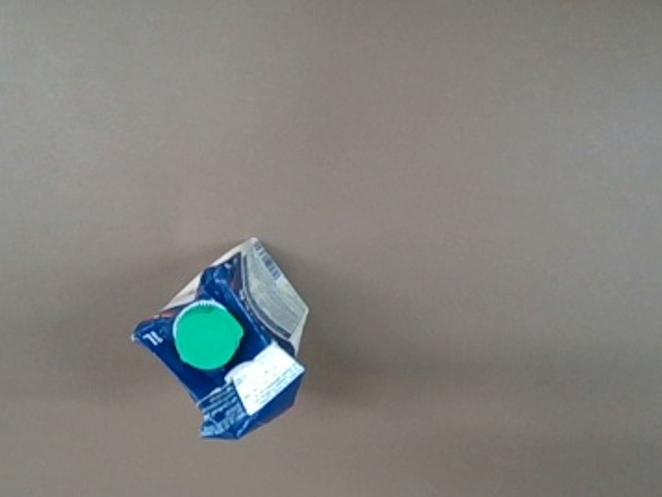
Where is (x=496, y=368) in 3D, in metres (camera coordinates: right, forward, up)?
(0.127, 0.559, -0.093)

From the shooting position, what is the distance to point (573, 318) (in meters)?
0.56

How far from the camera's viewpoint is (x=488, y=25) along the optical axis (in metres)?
0.54

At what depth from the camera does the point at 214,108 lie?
0.54 metres

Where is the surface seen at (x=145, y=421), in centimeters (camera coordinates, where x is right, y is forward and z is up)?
(-14.5, 55.3, -13.6)

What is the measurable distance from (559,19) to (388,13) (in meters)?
0.13

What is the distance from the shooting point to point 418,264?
0.55 meters

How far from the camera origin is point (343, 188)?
54.4 centimetres

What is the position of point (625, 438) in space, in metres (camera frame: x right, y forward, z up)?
(0.231, 0.568, -0.149)

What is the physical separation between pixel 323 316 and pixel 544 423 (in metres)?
0.19

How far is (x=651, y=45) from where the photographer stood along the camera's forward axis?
21.41 inches

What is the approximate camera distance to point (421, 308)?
55.4 centimetres

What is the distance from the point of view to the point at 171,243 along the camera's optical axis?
54.3cm

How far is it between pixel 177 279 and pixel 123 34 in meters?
0.19

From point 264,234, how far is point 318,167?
0.212 feet

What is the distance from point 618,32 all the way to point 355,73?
0.648ft

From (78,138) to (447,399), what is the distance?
34.6cm

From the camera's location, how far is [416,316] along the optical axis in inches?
21.80
